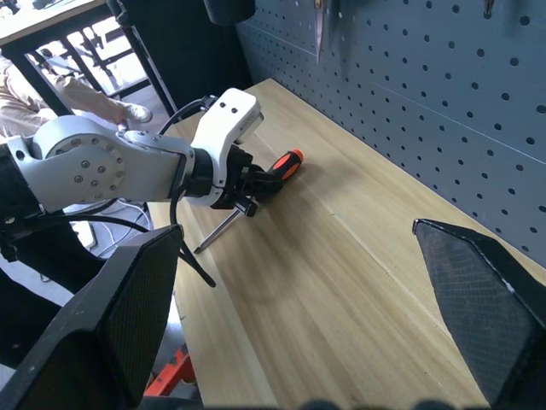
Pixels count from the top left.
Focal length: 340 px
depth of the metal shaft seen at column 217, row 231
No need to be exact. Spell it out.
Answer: three hundred ninety-nine millimetres
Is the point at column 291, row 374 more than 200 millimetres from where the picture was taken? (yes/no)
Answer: yes
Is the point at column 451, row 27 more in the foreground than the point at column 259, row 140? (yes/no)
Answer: yes
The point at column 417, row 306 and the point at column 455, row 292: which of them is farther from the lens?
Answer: the point at column 417, row 306
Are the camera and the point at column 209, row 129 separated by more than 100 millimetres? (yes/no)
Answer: yes
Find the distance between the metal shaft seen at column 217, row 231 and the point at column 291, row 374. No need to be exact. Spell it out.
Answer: one hundred eighty-four millimetres
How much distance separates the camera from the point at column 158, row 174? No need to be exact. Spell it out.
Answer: two hundred eighty-five millimetres
